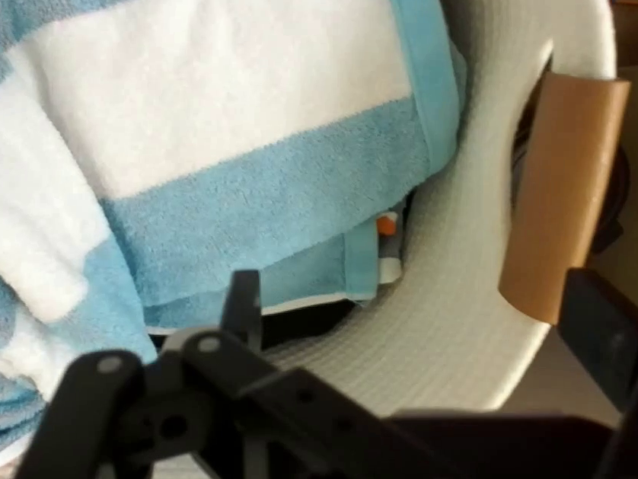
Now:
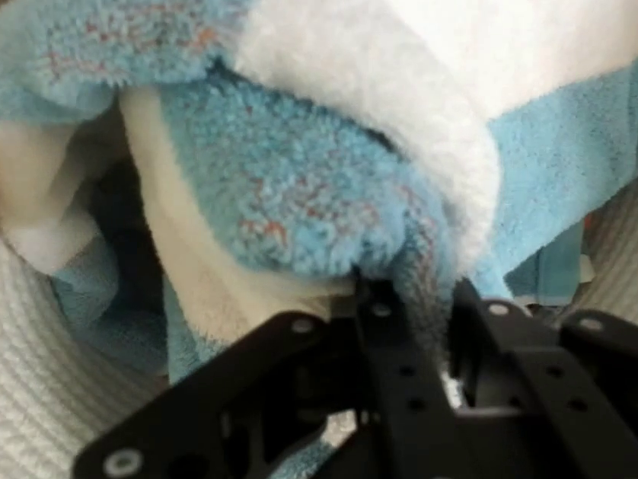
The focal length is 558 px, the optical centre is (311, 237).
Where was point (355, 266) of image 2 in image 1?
moved
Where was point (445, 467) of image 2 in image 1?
on the gripper
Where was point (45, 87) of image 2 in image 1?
out of view
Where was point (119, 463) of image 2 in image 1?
on the gripper
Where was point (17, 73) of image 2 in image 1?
out of view
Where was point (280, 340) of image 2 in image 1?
on the gripper
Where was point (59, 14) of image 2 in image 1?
out of view
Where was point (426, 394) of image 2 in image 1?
on the gripper
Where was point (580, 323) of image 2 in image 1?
on the gripper
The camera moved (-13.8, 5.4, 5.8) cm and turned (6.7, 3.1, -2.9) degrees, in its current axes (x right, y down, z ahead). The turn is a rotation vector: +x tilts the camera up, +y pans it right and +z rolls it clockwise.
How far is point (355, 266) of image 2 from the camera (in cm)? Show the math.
In image 1: it moved, so can't triangulate
Depth ≈ 13.0 cm
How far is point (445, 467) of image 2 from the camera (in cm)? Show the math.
In image 1: it moves with the camera, so can't triangulate
Depth ≈ 7.3 cm
